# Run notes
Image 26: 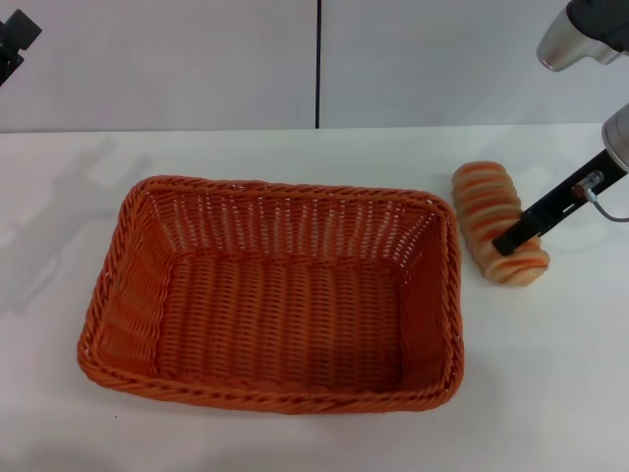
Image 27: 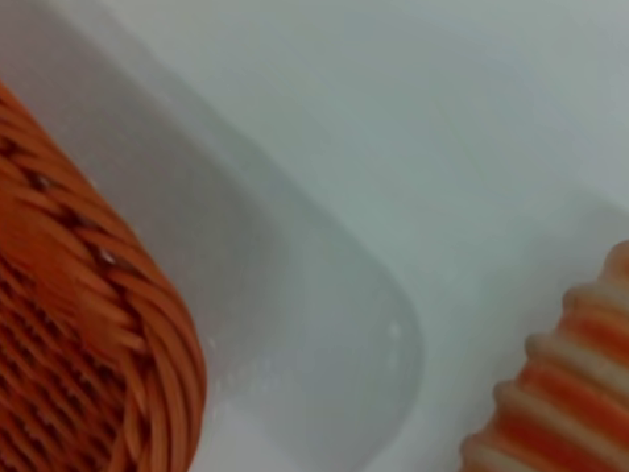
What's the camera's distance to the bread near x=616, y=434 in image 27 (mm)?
187 mm
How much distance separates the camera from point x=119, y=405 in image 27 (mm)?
243 mm
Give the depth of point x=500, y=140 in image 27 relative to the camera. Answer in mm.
248 mm
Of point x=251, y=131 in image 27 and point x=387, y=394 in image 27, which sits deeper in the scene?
point x=251, y=131 in image 27
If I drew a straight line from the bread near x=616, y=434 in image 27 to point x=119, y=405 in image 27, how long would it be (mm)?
142 mm
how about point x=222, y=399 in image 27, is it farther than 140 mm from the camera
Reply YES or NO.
YES
